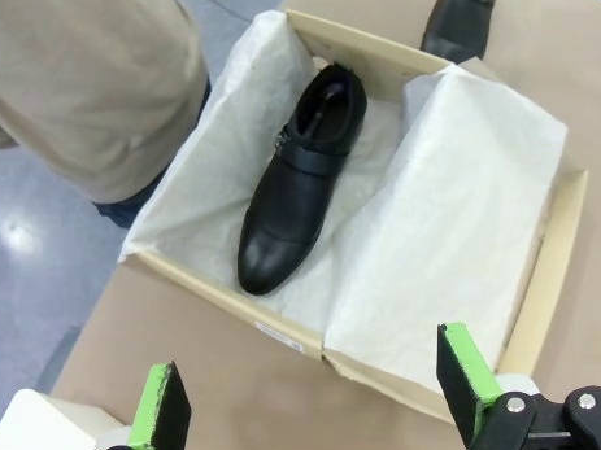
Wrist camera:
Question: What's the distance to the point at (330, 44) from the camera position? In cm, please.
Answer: 54.2cm

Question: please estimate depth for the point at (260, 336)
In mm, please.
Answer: 511mm

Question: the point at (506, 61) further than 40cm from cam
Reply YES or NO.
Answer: YES

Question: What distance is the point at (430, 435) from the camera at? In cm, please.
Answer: 45.9cm

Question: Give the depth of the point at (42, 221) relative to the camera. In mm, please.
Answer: 1659mm

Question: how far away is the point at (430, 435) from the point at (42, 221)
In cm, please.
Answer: 167.7cm

